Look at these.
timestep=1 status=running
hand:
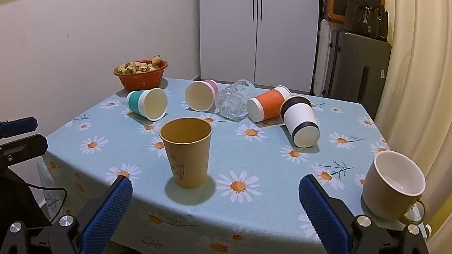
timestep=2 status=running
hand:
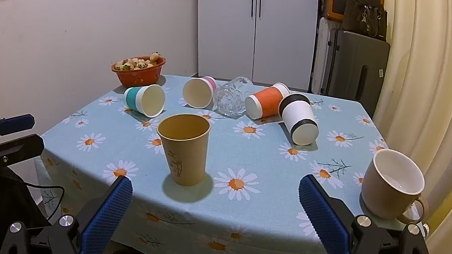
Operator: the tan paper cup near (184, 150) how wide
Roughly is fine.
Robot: around 6 centimetres
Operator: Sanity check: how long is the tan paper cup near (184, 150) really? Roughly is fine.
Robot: around 10 centimetres
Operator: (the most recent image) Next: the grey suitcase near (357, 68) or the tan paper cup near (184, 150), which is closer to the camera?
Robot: the tan paper cup
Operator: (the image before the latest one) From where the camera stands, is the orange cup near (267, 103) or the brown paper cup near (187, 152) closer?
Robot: the brown paper cup
